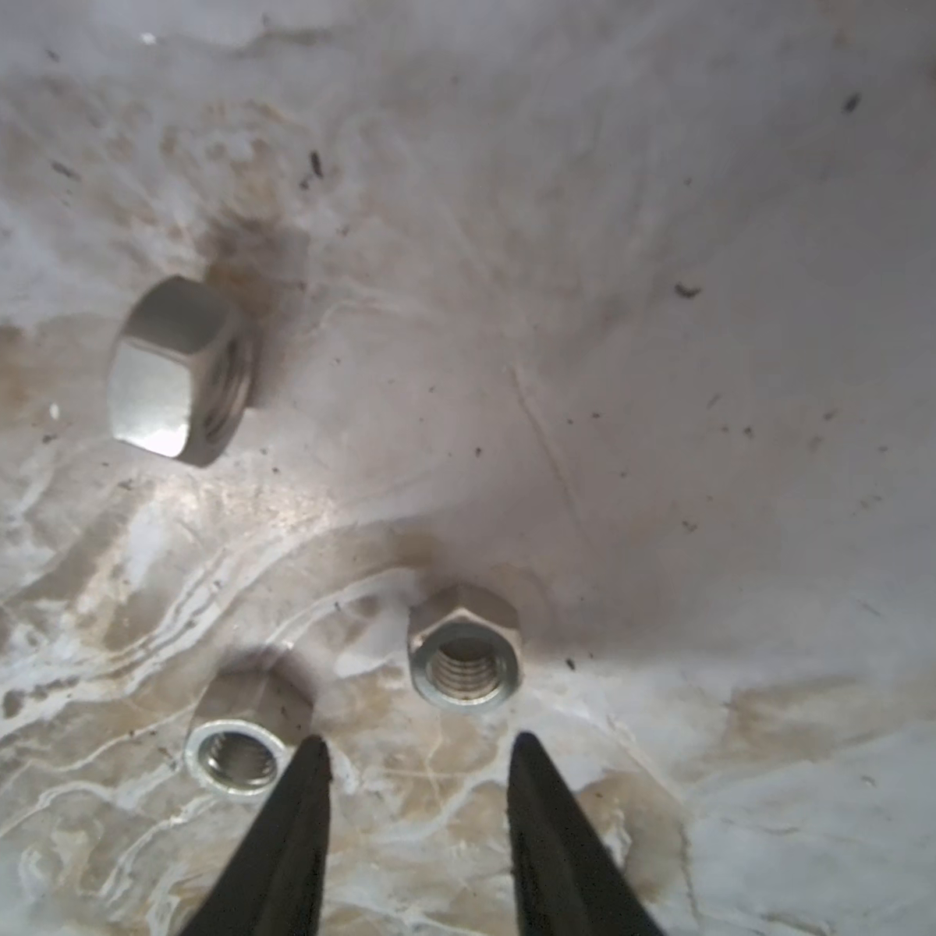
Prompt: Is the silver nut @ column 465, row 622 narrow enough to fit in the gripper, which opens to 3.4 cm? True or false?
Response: true

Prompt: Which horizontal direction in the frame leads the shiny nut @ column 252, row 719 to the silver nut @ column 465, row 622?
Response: right

